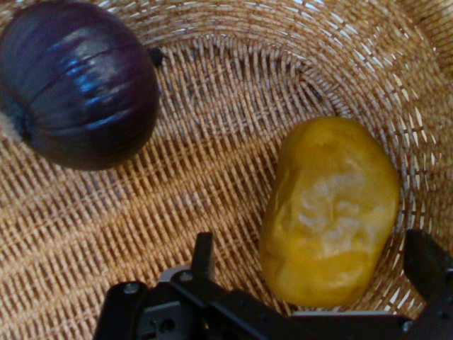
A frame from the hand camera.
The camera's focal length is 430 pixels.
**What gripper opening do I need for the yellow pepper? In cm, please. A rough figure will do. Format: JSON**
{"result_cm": 6}

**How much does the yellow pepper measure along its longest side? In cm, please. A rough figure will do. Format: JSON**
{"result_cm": 9}

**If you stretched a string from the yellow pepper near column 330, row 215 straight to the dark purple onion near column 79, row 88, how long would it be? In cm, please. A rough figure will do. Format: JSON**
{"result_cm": 12}

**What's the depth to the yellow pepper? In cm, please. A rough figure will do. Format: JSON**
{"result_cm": 19}

